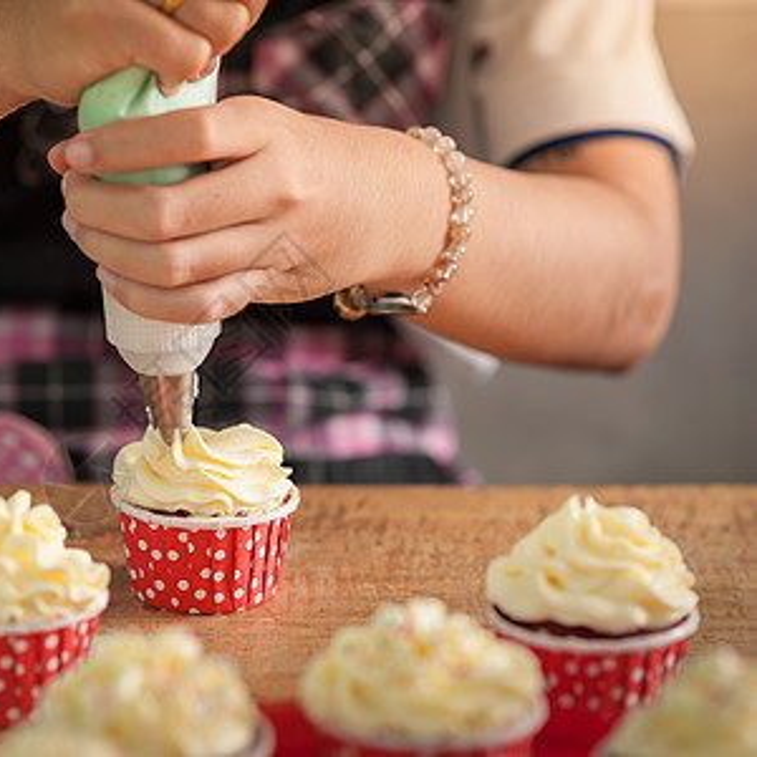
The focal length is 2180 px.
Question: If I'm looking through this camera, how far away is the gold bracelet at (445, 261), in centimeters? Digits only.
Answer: 85.3

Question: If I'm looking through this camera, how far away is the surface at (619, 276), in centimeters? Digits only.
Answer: 99.7

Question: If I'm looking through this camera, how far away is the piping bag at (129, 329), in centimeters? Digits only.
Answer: 75.6

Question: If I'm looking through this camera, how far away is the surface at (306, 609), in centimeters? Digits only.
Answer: 79.3

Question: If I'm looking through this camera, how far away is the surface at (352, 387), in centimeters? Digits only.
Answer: 103.1

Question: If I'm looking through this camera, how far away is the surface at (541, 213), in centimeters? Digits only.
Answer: 93.7

